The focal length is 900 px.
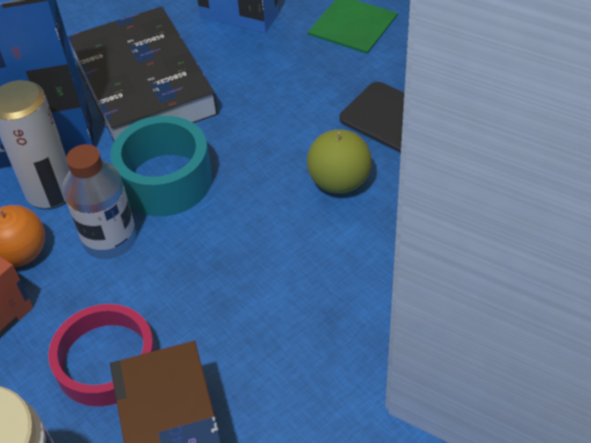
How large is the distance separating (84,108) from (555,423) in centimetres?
58.3

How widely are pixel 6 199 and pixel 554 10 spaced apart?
68.5 centimetres

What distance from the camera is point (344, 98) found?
101.6cm

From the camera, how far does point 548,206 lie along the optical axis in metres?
0.493

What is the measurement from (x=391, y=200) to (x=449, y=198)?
38.6 centimetres

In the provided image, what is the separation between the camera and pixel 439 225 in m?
0.553

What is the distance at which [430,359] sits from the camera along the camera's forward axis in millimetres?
668

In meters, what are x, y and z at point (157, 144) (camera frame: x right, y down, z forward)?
(-0.146, -0.082, 0.958)

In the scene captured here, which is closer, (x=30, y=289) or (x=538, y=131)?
(x=538, y=131)

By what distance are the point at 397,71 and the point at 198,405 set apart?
19.70 inches

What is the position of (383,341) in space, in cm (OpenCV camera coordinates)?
(7.8, 10.7, 81.0)

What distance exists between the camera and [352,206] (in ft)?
2.997

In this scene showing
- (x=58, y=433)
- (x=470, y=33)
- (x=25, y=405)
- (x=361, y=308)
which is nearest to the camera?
(x=470, y=33)

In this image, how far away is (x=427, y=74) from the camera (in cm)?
47.0

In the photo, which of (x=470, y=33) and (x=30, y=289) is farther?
(x=30, y=289)

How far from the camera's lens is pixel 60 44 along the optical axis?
2.841 feet

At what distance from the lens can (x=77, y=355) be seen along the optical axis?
815 mm
